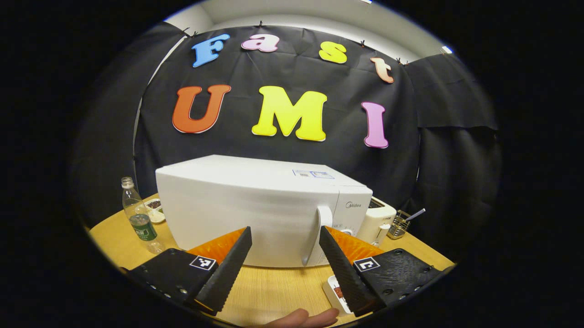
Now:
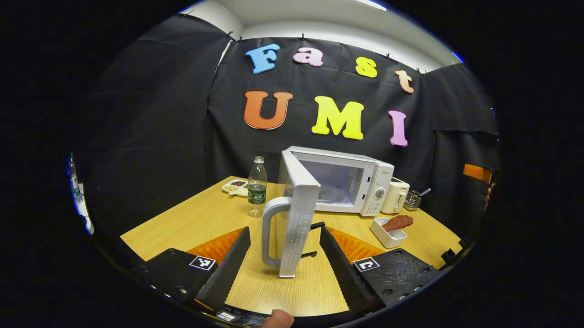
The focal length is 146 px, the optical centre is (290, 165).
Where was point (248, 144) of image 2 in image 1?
[176, 154]
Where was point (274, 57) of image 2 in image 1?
[220, 47]
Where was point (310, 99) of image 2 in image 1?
[253, 91]
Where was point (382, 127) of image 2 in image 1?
[353, 123]
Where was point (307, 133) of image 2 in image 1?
[247, 135]
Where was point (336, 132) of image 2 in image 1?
[286, 132]
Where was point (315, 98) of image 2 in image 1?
[261, 89]
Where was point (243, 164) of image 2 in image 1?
hidden
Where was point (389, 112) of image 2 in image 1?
[363, 104]
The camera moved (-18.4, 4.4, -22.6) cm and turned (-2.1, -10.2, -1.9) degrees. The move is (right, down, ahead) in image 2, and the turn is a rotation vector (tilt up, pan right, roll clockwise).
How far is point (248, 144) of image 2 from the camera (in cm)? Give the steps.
Same point in image 1: (176, 154)
Lens distortion: too large to triangulate
Estimated depth ≈ 83.9 cm
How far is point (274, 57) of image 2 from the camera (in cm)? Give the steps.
Same point in image 1: (220, 47)
Lens distortion: too large to triangulate
Estimated depth ≈ 76.3 cm
